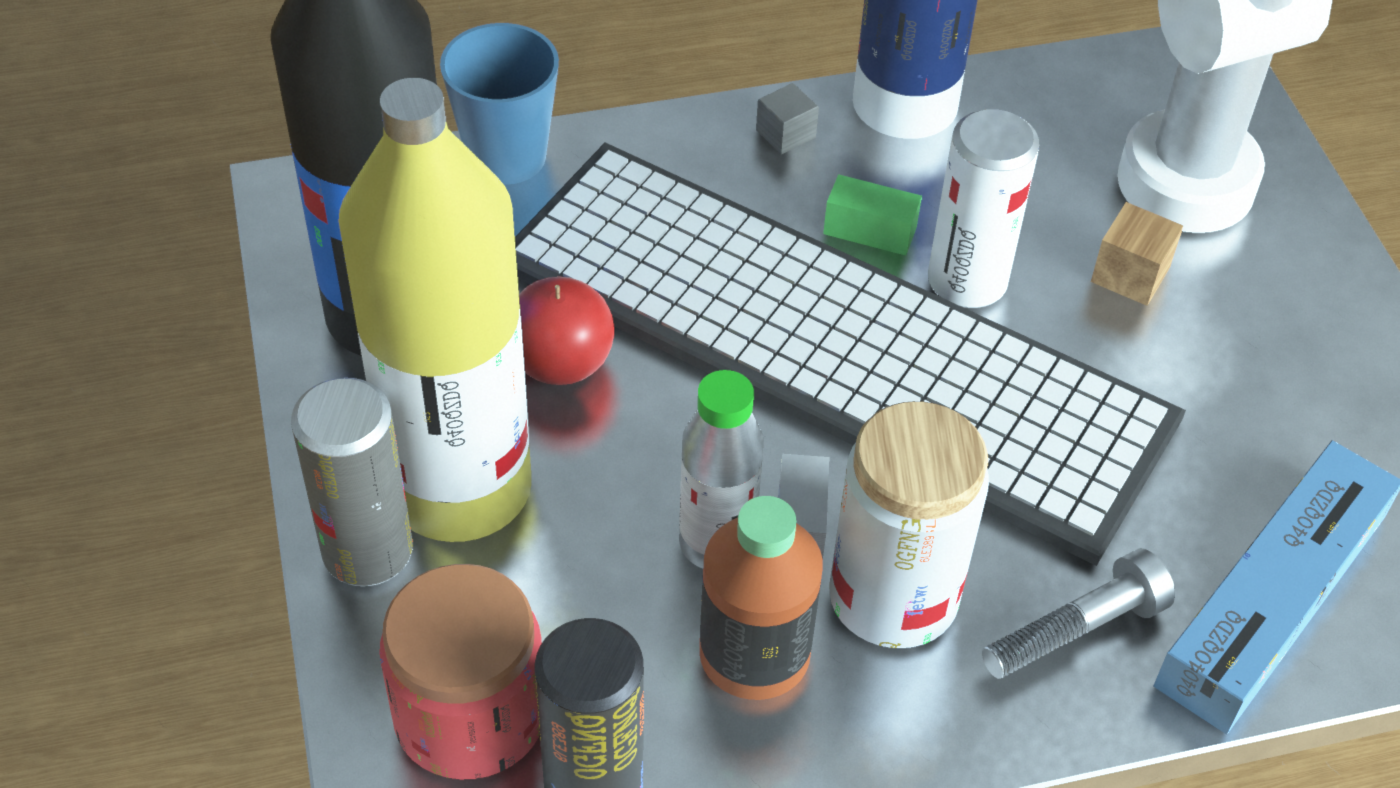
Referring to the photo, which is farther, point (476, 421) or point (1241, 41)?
point (1241, 41)

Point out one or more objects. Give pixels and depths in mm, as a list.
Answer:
- box [1276, 587]: 1075 mm

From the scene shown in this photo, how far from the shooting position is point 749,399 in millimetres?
1019

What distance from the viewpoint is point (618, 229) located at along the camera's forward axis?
1263mm

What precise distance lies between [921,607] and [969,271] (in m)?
0.264

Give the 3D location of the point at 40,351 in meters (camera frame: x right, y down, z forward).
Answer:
(-0.693, -0.045, 2.003)

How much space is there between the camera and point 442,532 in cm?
111.9

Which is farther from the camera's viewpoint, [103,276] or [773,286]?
[103,276]

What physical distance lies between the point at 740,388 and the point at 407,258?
19.7cm

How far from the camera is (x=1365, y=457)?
46.55 inches

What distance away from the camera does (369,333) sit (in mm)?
998

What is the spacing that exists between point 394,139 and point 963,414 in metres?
0.426

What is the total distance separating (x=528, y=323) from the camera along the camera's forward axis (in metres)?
1.160

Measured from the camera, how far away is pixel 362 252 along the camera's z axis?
948 mm

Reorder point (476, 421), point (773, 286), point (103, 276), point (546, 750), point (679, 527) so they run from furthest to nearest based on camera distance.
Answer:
point (103, 276) > point (773, 286) > point (679, 527) > point (476, 421) > point (546, 750)

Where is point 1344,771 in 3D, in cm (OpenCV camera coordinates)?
(58.7, 34.4, 173.7)

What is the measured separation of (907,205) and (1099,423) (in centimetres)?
20.2

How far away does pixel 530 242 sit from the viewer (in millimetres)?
1254
